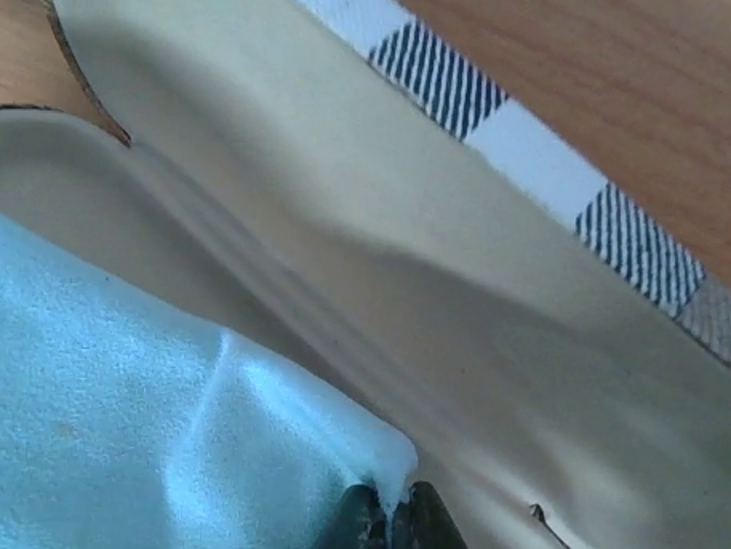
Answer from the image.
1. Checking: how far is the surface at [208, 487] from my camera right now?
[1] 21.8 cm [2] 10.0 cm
2
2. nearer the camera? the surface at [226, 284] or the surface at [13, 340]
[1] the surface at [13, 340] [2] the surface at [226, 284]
1
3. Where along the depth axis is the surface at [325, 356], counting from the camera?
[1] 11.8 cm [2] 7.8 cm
1
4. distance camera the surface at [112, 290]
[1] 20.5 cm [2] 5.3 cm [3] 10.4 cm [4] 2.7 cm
3
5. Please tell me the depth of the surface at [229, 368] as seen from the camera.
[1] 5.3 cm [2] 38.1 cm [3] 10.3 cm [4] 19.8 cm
3
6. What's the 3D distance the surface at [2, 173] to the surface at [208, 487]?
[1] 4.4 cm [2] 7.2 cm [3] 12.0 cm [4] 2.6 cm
2
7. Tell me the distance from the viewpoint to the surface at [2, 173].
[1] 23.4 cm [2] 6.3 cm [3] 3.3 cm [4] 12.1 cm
4
